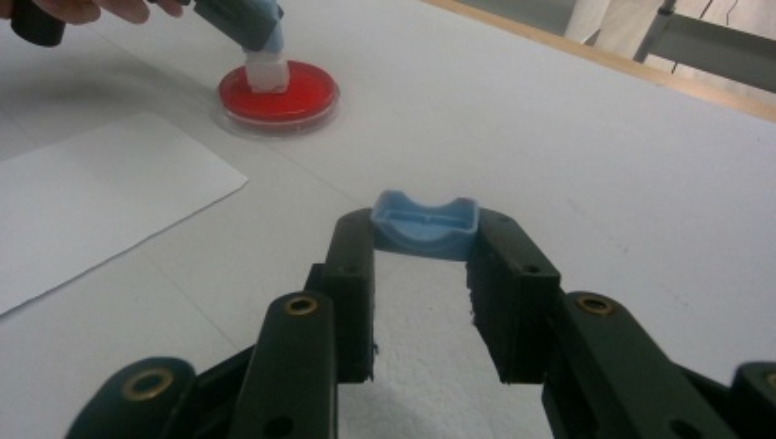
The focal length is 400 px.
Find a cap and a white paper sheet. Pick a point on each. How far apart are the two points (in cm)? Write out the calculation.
Cap: at (423, 224), depth: about 8.4 cm
White paper sheet: at (83, 200), depth: about 19.7 cm
Gap in the image plane: about 16.0 cm
Depth gap = 19.7 - 8.4 = 11.3 cm
Total distance = sqrt(gap in the image plane^2 + depth gap^2) = sqrt(16.0^2 + 11.3^2) = 19.6 cm
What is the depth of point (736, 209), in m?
0.24
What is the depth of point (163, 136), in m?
0.24
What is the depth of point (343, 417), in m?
0.14
